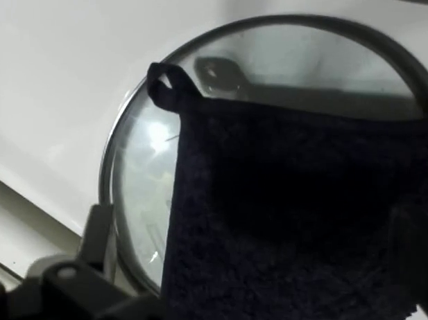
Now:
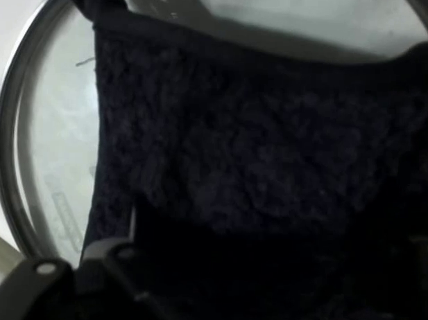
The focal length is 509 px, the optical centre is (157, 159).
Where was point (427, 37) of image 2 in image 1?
[406, 86]
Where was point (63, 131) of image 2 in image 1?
[152, 172]
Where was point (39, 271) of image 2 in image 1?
on the gripper
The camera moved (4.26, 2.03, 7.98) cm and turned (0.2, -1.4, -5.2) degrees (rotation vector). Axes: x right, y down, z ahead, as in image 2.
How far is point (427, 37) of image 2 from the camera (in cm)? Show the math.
Match in image 1: (406, 86)
Lens distortion: small
Without the rotation = (406, 86) rotated by (-0.2, 1.4, 5.2) degrees = (427, 111)
Shift in y = 111 − 37 = 74 px
Pixels from centre = 111 − 159 = -48 px
Depth = (focal length × move down − pixels from centre × move ahead) ÷ shift = (509 × 2.03 − (-48) × 7.98) ÷ 74 = (1033.27 − (-383.04)) ÷ 74 = 1416.31 ÷ 74 = 19.1 cm
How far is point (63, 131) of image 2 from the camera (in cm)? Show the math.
Match in image 1: (152, 172)
Lens distortion: small
Without the rotation = (152, 172) rotated by (-0.2, 1.4, 5.2) degrees = (163, 174)
Shift in x = 163 − 63 = 100 px
Pixels from centre = 163 − 157 = 6 px
Depth = (focal length × move right − pixels from centre × move ahead) ÷ shift = (509 × 4.26 − 6 × 7.98) ÷ 100 = (2168.34 − 47.88) ÷ 100 = 2120.46 ÷ 100 = 21.2 cm
